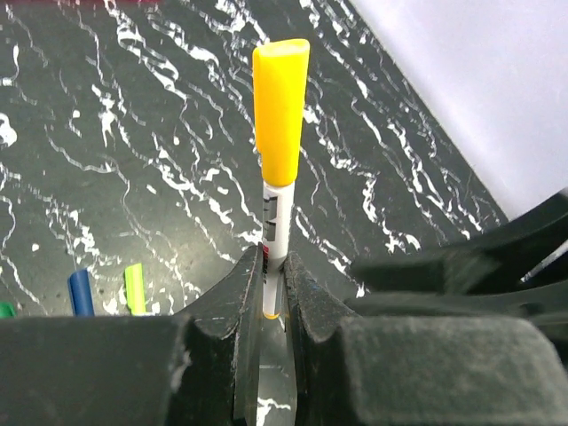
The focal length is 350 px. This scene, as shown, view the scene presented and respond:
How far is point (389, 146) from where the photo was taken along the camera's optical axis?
49.2 centimetres

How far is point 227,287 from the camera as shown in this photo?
0.101 m

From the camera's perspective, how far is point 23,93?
0.299 metres

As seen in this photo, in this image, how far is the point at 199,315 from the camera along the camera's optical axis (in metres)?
0.081

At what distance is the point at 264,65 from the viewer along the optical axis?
7.8cm

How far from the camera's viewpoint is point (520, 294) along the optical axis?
0.478ft

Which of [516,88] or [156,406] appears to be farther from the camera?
[516,88]

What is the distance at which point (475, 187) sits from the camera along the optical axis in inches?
21.78

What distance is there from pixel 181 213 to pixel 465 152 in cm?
48.2

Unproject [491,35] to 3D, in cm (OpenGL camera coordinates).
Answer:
(31.0, 26.1, -50.0)

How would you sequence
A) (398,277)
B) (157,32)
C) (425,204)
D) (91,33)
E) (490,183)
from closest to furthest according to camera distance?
1. (398,277)
2. (91,33)
3. (157,32)
4. (425,204)
5. (490,183)

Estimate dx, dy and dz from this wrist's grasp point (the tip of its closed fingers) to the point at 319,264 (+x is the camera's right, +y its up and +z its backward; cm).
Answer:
(4.7, -3.4, -22.7)

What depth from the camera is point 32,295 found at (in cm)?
25.6

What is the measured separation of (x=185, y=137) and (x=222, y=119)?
0.163ft

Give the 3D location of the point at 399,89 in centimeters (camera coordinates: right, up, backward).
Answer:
(19.3, 20.0, -54.8)

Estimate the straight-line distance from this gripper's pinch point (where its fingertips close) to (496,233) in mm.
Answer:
126

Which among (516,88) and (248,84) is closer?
(248,84)

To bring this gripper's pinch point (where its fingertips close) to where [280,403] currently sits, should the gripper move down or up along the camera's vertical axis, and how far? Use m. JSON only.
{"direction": "down", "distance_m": 0.149}

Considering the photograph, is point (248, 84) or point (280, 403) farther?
point (248, 84)

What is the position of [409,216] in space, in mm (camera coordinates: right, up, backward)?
(176, -1, -464)

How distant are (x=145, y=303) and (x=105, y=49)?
0.256m

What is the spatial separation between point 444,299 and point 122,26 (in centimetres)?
39.6

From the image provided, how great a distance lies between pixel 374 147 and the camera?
1.566ft

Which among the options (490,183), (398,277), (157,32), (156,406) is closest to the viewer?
(156,406)

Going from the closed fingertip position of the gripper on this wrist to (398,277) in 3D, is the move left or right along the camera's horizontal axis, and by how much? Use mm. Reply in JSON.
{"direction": "right", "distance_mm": 71}

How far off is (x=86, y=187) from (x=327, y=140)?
0.910 ft

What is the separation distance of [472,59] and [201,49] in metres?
0.413
